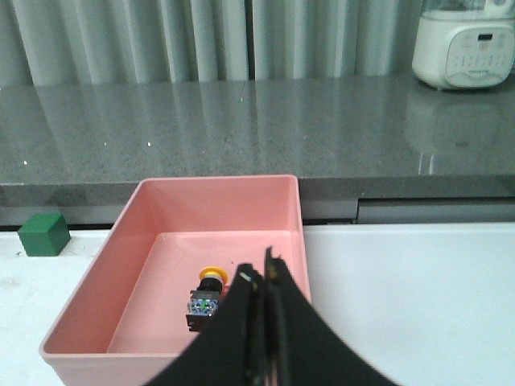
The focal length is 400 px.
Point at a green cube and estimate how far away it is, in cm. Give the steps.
Pixel: (43, 235)
Opposite edges: (44, 214), (44, 255)
Apparent size = 255 − 214 = 41 px
Actual size ≈ 6.4 cm
Distance = focal length × actual size ÷ apparent size = 400 × 6.4 ÷ 41 = 62.4 cm
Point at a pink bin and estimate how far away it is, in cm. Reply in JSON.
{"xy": [121, 329], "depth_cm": 48.0}
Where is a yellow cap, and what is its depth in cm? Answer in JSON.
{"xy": [212, 269], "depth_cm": 51.4}
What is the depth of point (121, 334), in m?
0.47
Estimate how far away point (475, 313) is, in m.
0.48
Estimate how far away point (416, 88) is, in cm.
99.5
